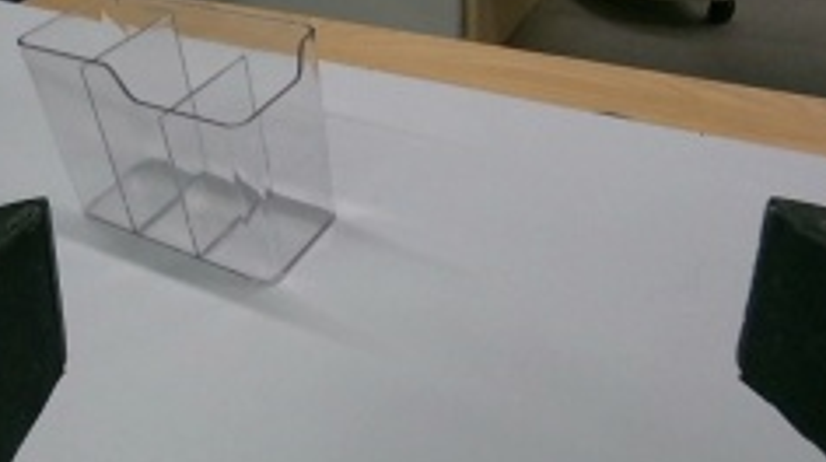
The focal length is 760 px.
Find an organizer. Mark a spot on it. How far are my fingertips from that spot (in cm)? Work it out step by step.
Where the fingertips would meet: at (390, 225), depth ≈ 11.2 cm
Organizer: at (183, 138), depth ≈ 31.4 cm
Ahead = object depth - fingertip depth = 31.4 - 11.2 = 20.2 cm
Right of the fingertips ≈ -6.9 cm
Down from the fingertips ≈ -2.4 cm
Straight-line distance = √(ahead² + right² + down²) = √(20.2² + (-6.9)² + (-2.4)²) = 21.5 cm
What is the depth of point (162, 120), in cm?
31.2
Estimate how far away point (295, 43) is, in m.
0.33
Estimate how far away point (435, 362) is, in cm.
30.0
